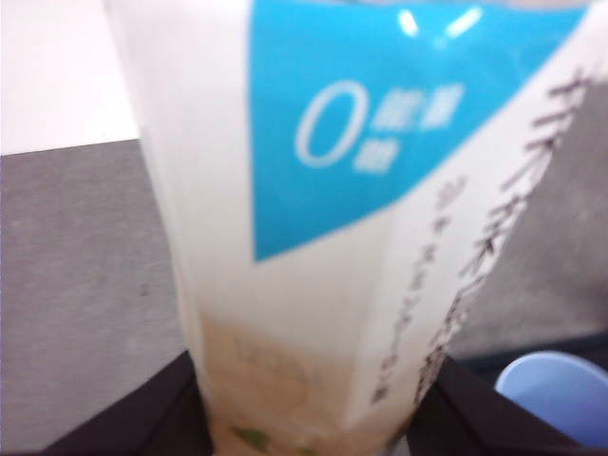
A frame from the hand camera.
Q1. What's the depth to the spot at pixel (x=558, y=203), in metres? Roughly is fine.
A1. approximately 0.52 metres

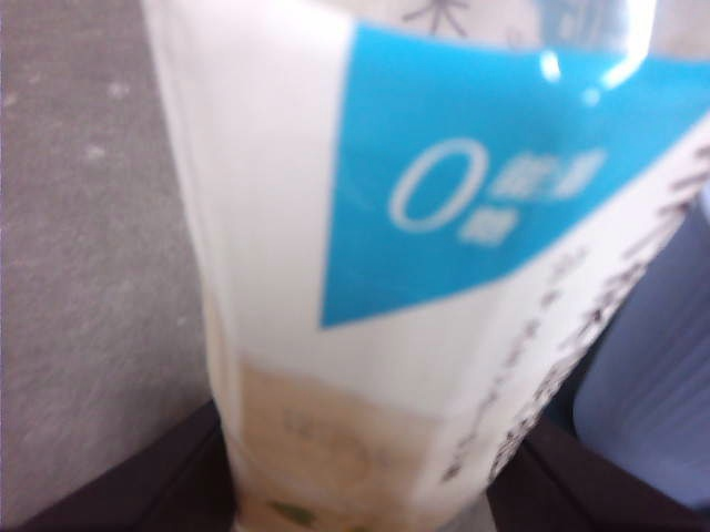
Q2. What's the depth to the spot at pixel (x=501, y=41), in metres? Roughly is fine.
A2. approximately 0.10 metres

